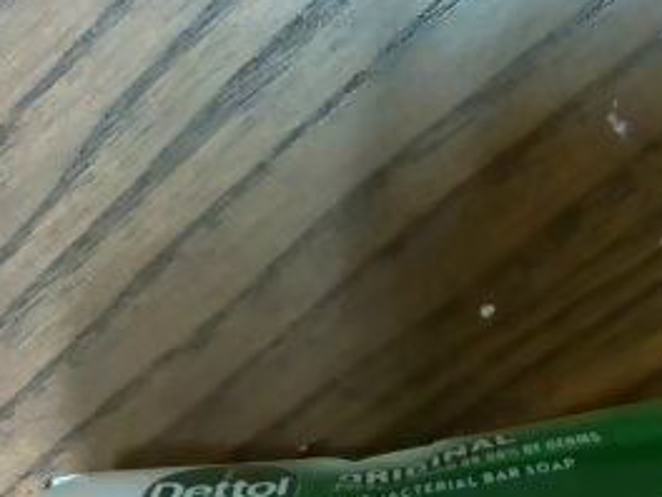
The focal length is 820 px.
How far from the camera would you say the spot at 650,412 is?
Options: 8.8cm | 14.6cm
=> 8.8cm
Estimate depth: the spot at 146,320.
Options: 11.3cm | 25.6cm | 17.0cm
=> 11.3cm
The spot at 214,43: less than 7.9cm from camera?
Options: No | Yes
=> No
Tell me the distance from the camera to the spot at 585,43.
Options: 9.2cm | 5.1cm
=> 9.2cm
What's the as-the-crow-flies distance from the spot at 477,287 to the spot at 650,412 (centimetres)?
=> 2.6cm
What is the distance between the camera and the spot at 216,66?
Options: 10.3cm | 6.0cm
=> 10.3cm
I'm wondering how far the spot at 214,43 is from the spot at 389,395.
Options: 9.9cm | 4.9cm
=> 4.9cm
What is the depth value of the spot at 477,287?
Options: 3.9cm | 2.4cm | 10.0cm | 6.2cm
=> 10.0cm
